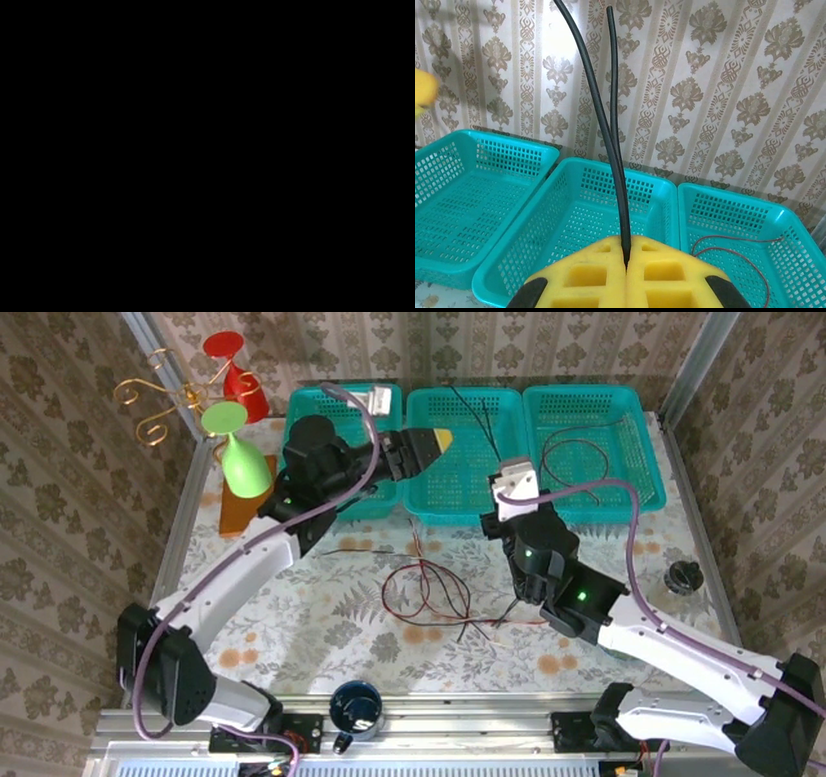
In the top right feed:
Operator: Estimate the camera's range to point <796, 228>. (Unit: cm)
Robot: 51.1 cm.
Operator: Tell me by how much point <503, 140> is farther from the camera than point <665, 73>. (Unit: cm)
Robot: 9.1 cm.
Operator: What's the camera depth reading for point <804, 157>? (Unit: cm)
Robot: 54.9 cm.
Operator: Can you estimate how far point <796, 228> is from point <743, 164>? (Unit: cm)
Robot: 16.6 cm.
Operator: Between point <804, 157> and point <478, 145>, how far is it? (Unit: cm)
Robot: 76.4 cm.
